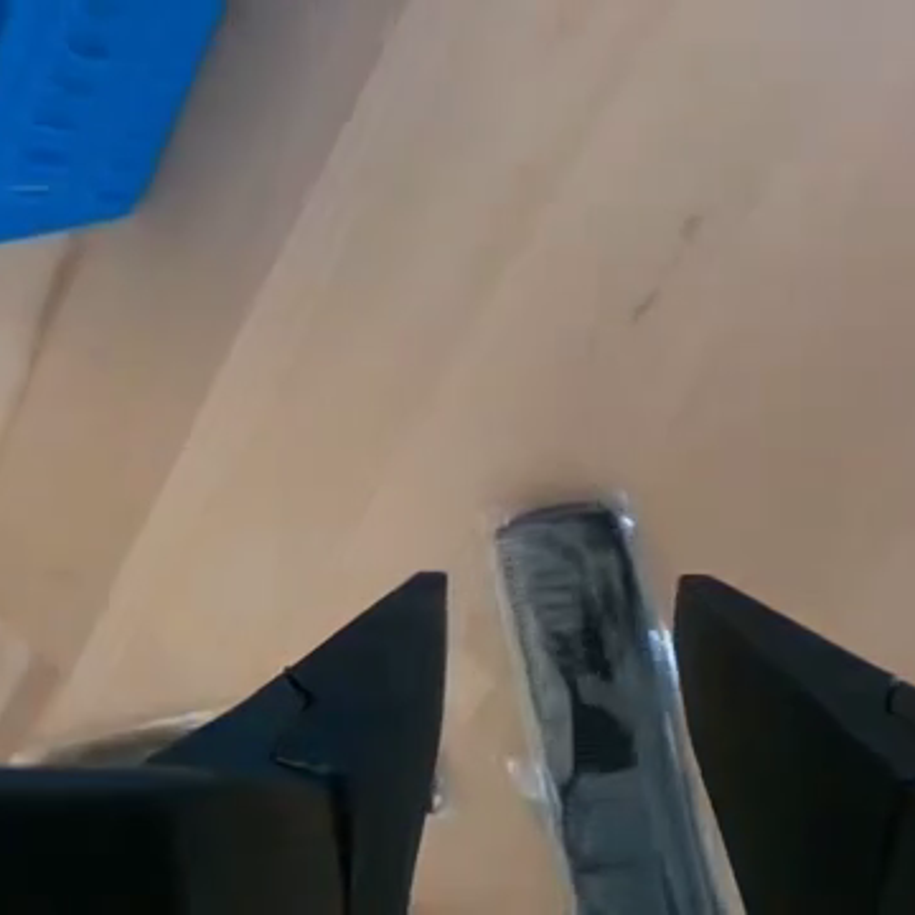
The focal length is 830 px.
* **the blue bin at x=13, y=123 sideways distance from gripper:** Left 9.1cm
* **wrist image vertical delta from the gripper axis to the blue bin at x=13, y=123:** Up 6.3cm
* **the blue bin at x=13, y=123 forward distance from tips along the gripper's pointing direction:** 5.6cm
